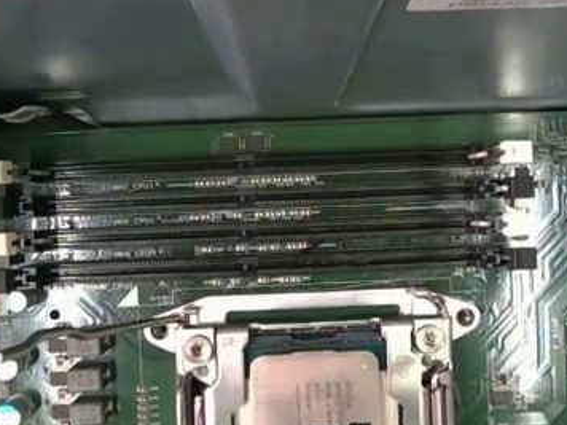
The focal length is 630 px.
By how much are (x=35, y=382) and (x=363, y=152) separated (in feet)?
0.402

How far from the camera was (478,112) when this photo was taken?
192 mm

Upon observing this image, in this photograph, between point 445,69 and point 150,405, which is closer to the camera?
point 445,69

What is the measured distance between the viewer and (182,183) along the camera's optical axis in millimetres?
193

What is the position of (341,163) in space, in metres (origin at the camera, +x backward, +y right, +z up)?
(-0.192, 0.018, 0.015)

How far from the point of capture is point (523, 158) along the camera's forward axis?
6.93 inches

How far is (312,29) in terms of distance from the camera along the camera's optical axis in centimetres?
10.4

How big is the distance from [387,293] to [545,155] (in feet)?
0.215

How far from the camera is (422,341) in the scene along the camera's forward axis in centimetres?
18.9

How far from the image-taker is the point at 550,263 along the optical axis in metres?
0.194

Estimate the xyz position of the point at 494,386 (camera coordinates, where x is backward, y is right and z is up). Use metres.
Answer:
(-0.195, 0.066, -0.054)

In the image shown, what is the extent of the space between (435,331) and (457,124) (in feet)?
0.207

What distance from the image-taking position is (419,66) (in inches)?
5.17

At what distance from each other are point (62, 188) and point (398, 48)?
11.8 centimetres

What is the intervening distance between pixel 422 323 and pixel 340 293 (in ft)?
0.087

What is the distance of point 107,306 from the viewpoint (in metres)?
0.195

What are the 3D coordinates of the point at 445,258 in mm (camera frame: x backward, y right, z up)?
(-192, 50, -14)

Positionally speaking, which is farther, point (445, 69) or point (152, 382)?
point (152, 382)

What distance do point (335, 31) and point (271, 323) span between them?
0.361 ft

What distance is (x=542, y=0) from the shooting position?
8.8 centimetres
